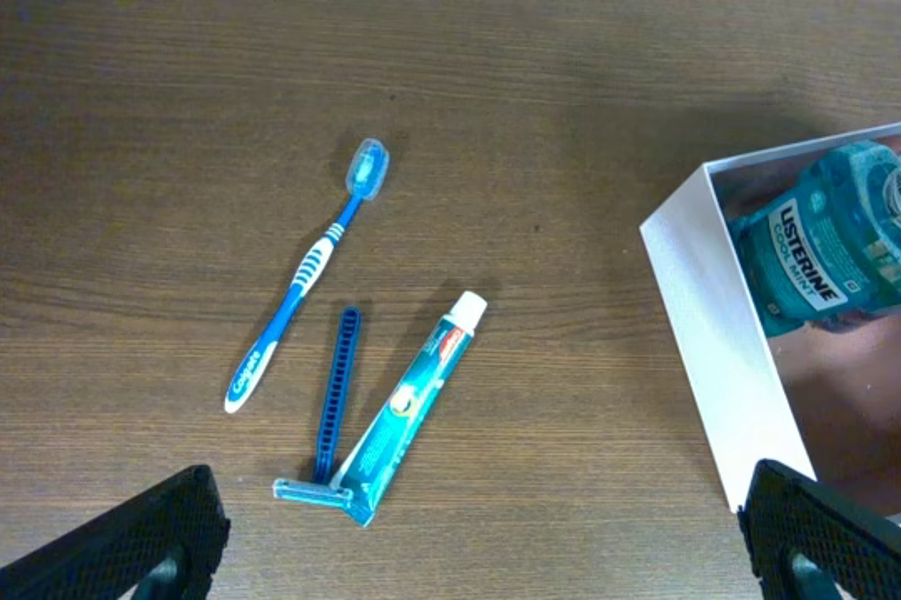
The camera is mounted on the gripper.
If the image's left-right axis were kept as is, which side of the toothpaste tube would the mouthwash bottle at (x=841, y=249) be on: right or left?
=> right
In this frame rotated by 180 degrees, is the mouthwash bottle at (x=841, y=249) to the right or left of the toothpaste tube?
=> left
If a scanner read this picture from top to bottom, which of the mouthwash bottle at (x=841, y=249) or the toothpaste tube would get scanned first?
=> the mouthwash bottle
